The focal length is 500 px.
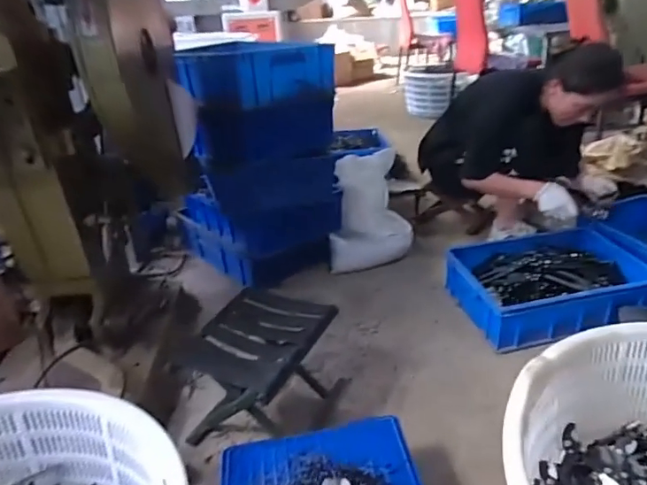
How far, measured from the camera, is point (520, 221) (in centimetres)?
178.9

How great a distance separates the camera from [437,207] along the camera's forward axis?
210.8 cm

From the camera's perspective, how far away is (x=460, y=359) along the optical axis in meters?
1.309

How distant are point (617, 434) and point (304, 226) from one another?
105.1 cm

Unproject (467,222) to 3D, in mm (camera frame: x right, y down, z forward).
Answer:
(594, -82, 2013)

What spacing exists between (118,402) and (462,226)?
1513mm

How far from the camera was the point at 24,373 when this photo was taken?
4.115 ft

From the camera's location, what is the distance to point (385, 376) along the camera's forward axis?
4.223 ft

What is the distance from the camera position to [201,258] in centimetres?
182.0

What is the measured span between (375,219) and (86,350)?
3.021ft

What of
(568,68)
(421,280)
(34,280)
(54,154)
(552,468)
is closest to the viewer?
(552,468)

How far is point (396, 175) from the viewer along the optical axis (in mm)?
2557

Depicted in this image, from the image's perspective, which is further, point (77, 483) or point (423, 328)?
point (423, 328)

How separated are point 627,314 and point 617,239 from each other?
28.7 cm

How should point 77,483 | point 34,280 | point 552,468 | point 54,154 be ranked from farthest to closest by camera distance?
point 34,280 → point 54,154 → point 77,483 → point 552,468

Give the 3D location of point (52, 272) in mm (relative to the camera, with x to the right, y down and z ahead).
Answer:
(-634, 70, 1215)

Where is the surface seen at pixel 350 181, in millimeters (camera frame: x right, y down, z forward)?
(94, -211, 1728)

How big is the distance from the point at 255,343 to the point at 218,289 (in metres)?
0.528

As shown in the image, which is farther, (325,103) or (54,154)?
(325,103)

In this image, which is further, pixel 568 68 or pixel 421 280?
pixel 421 280

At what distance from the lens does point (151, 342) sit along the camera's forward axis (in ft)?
4.373

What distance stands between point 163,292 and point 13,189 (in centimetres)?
48.5

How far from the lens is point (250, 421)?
1.192 metres
